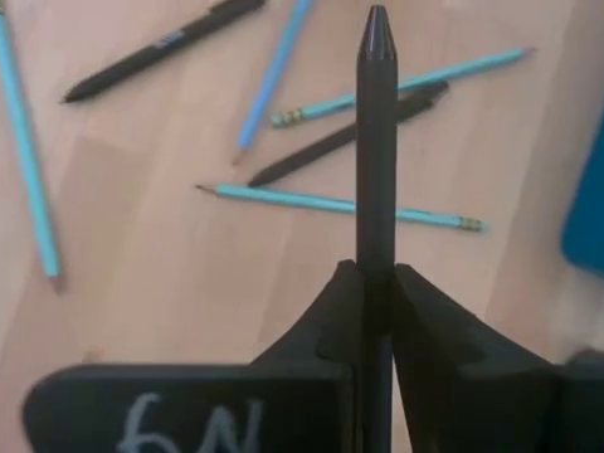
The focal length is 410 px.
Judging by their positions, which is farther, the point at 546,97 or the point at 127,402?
the point at 546,97

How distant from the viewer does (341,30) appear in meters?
0.26

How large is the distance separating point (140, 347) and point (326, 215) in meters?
0.14

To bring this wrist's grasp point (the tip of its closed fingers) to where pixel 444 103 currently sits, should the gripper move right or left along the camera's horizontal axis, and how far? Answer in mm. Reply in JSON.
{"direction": "right", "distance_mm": 77}

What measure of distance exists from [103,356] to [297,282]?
12.2 centimetres

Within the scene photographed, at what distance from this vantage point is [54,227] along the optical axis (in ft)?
0.82

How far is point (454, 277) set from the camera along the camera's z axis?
0.26 meters

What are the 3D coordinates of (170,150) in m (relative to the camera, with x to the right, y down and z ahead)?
(-0.080, -0.047, 0.255)

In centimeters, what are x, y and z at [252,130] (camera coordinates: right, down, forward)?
(-3.0, -6.0, 25.6)

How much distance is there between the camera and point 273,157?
0.26 meters

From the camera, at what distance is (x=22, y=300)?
247mm

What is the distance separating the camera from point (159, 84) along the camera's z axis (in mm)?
256

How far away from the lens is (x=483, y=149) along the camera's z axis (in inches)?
10.49

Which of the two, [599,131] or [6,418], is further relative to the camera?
[599,131]

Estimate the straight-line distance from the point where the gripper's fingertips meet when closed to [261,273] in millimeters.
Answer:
154

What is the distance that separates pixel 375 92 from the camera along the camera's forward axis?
0.278 feet

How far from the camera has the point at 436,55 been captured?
10.49 inches

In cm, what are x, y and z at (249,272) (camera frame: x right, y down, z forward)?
(-3.2, 2.8, 25.5)

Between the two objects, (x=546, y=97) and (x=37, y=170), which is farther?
(x=546, y=97)

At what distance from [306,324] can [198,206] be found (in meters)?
0.20

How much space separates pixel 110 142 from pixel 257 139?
88 millimetres

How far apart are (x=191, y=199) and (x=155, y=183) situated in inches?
0.94

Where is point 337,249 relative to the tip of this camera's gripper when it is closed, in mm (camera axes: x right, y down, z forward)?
(4, -3, 151)

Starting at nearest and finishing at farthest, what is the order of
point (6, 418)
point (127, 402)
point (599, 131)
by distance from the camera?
point (127, 402)
point (6, 418)
point (599, 131)

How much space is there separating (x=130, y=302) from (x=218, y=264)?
0.183 feet

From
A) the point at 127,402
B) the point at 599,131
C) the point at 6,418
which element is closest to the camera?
the point at 127,402

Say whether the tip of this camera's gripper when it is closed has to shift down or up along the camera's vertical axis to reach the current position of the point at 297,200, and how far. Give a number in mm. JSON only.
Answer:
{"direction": "up", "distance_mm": 34}
